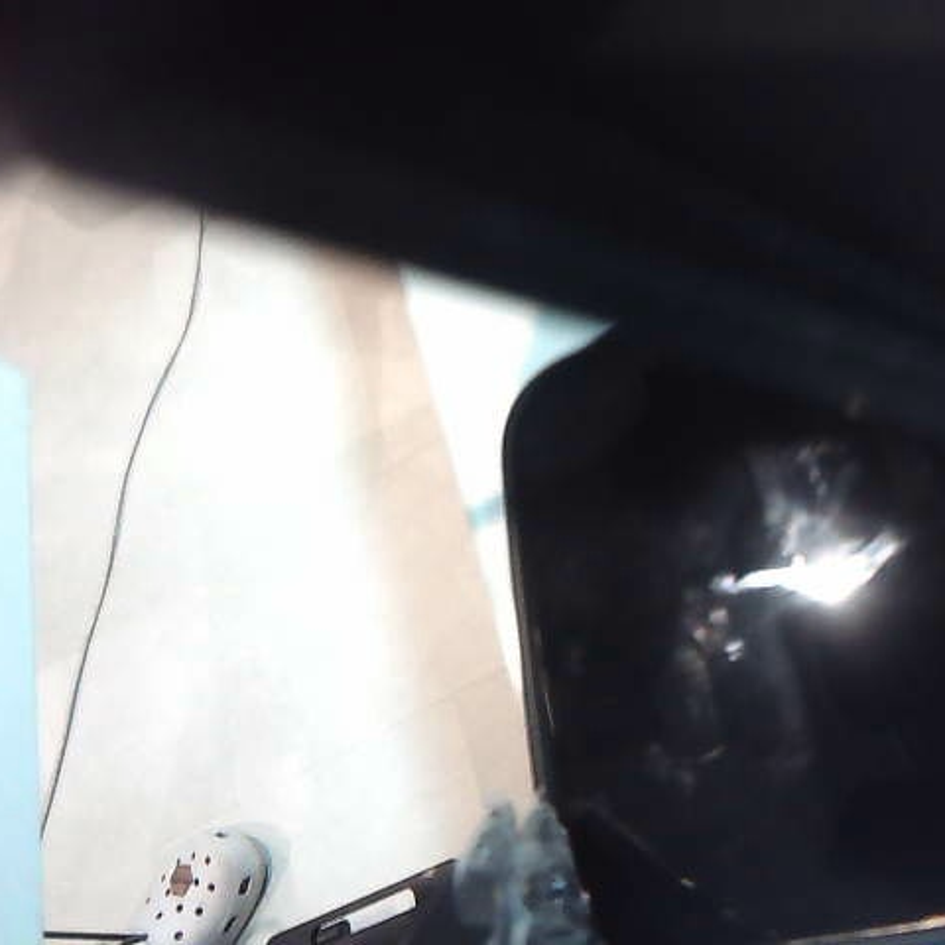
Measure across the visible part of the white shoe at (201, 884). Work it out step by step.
True size: about 11.1 cm
Opposite edges: (156, 884), (266, 884)
Apparent size = 266 - 156 = 110 px
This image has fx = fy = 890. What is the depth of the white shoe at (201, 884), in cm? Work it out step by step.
Depth = focal length * true size / apparent size = 890 * 11.1 / 110 = 89.8 cm
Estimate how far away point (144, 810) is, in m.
1.071
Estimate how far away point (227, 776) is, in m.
1.036
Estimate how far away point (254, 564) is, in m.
1.127
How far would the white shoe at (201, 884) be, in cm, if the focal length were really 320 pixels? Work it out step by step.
Depth = focal length * true size / apparent size = 320 * 11.1 / 110 = 32.3 cm
